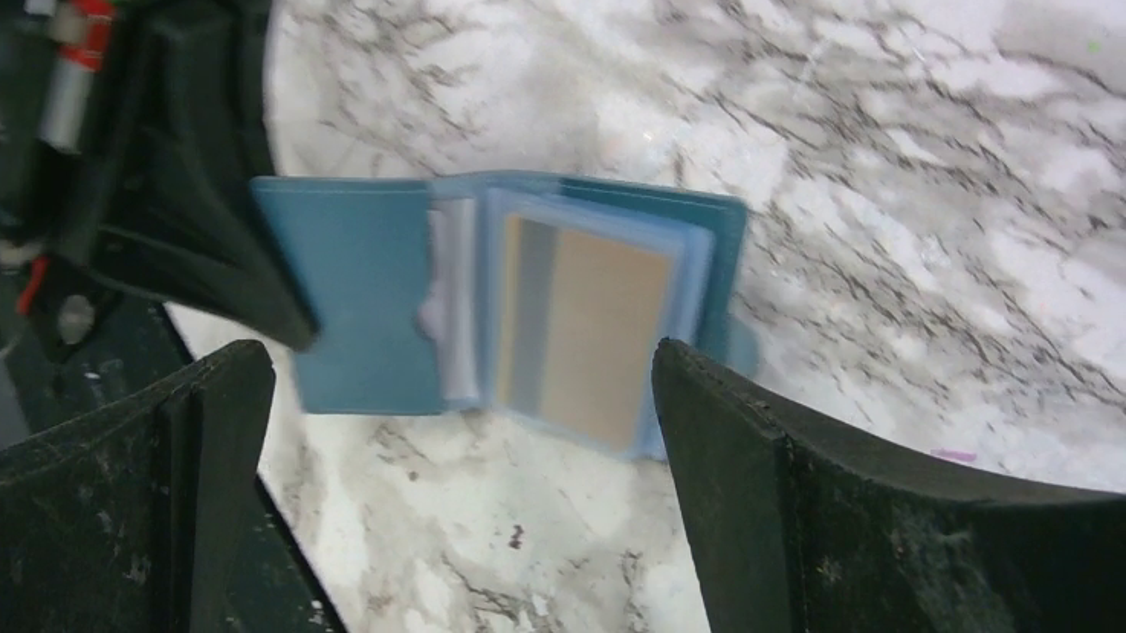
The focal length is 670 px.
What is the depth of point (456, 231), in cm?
20.4
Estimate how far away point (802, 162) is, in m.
0.24
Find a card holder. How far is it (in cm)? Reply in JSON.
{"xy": [503, 285], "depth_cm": 20.3}
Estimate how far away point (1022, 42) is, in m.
0.22
